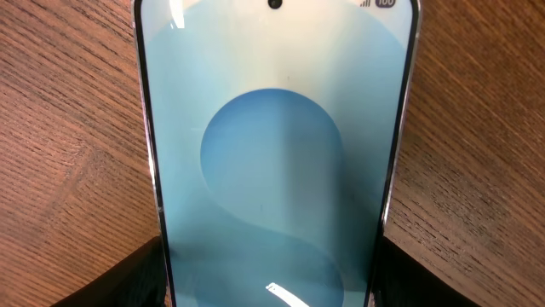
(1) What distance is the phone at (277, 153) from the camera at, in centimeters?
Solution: 7.7
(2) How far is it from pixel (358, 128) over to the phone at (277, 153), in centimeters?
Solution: 2.3
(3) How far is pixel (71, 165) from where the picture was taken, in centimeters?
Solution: 9.0
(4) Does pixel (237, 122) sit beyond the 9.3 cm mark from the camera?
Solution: No
